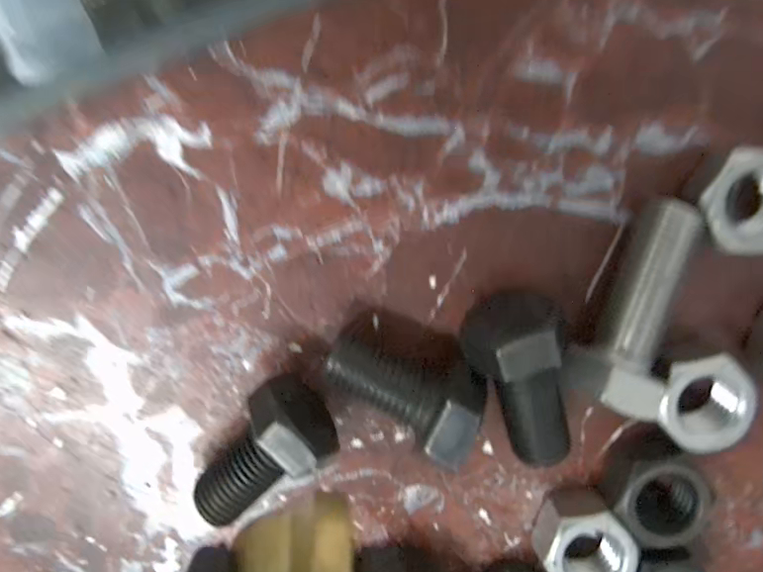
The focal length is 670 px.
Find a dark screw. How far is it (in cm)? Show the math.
Pixel: (292, 440)
Endpoints: (196, 486), (325, 404)
Size in the image = √((325 - 196)² + (486 - 404)²) = 153 px
True size ≈ 4.1 cm
Depth = focal length · true size / size in the image = 670 · 4.1 / 153 = 18.0 cm
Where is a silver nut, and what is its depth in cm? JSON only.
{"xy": [582, 543], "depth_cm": 18.9}
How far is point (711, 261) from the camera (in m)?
0.180
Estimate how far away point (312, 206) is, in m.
0.183
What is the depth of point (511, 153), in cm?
17.9
